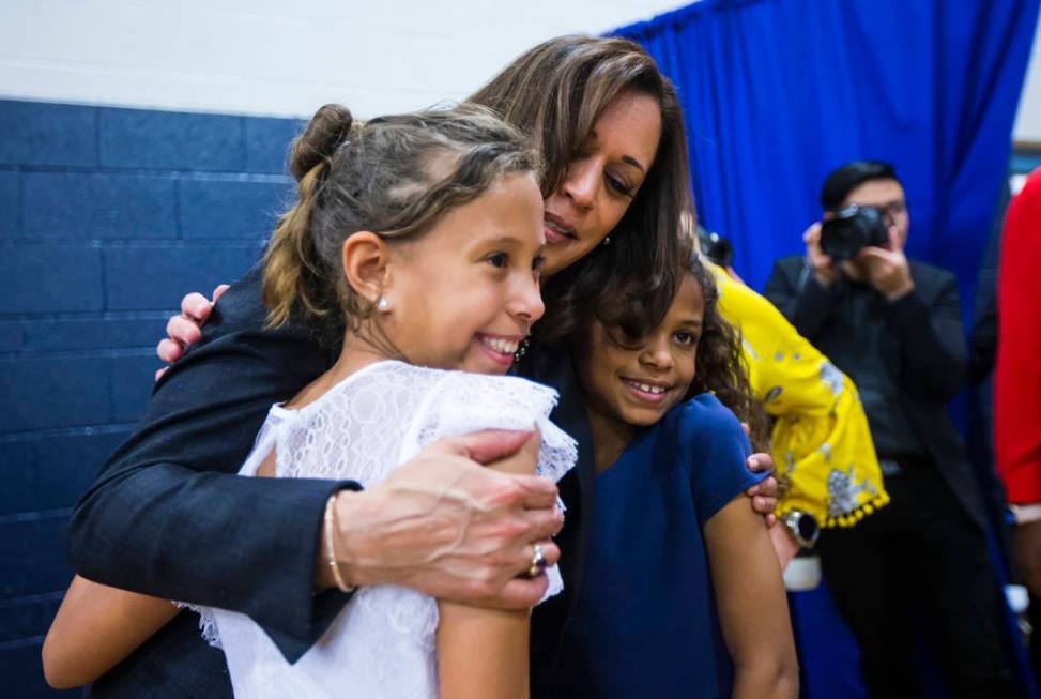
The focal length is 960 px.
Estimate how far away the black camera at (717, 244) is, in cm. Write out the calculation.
Edges: (699, 226), (731, 266)
Real size ≈ 12.3 cm
Size in the image = √((731 − 699)² + (266 − 226)²) = 51 px
Distance from the camera = focal length × real size ÷ size in the image = 960 × 12.3 ÷ 51 = 231.5 cm
